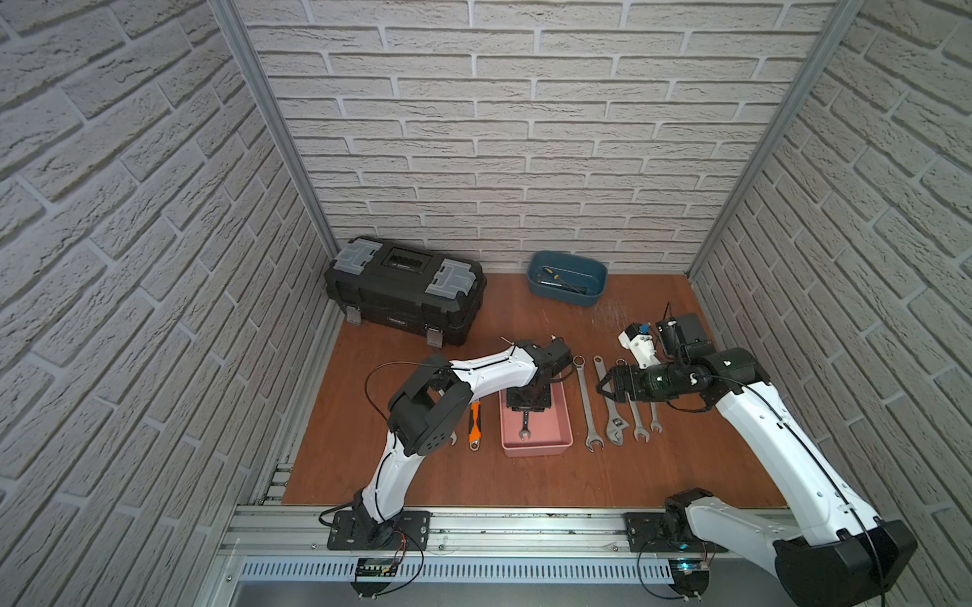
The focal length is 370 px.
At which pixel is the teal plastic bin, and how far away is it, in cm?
(572, 277), 121.4 cm
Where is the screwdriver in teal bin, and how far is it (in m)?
(549, 277), 1.208 m
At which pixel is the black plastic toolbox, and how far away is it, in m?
(454, 290), 0.938 m
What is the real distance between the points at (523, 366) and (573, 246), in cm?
65.7
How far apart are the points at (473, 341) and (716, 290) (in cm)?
78.3
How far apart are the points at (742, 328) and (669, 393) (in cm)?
56.3
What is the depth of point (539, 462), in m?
0.848
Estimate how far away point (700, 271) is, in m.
1.228
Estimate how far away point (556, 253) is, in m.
1.203
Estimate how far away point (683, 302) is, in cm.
115.9
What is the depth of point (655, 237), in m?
1.169
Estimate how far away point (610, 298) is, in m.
1.166
